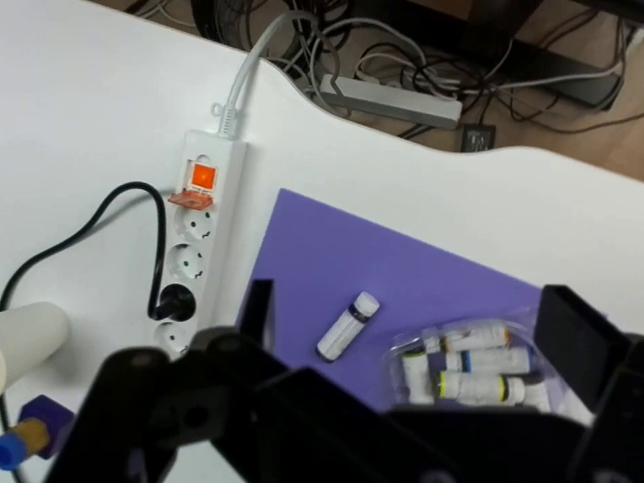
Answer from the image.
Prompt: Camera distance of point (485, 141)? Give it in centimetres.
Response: 113

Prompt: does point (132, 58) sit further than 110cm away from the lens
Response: no

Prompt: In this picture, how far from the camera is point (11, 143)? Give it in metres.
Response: 0.54

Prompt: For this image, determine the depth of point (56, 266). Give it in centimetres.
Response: 56

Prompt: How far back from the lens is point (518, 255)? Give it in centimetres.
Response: 46

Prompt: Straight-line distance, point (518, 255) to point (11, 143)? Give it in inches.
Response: 22

